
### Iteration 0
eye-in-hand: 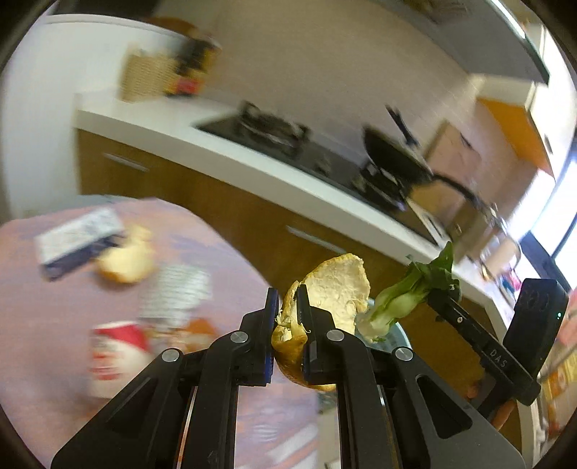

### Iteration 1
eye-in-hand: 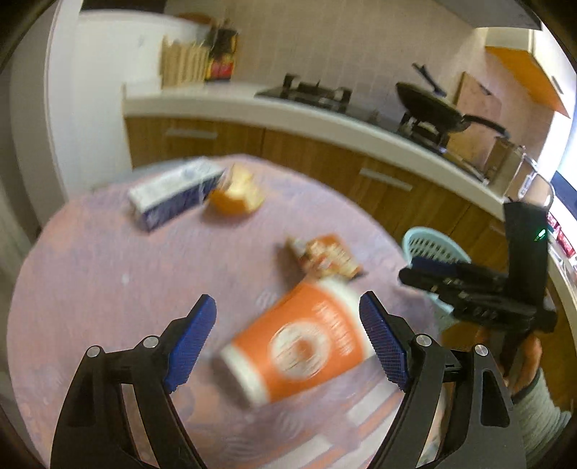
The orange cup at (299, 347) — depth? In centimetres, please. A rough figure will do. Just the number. 14
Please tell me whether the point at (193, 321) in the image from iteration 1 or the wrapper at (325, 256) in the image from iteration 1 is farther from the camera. wrapper at (325, 256) in the image from iteration 1
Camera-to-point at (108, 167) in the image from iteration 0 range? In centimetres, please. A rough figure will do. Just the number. 39
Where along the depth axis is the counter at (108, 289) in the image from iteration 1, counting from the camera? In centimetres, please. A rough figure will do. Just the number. 17
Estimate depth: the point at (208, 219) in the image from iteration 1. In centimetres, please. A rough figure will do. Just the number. 27
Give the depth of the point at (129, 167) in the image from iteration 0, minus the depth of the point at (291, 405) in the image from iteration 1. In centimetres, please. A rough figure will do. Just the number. 25
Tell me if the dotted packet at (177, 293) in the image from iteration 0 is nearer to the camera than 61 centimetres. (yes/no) Yes.
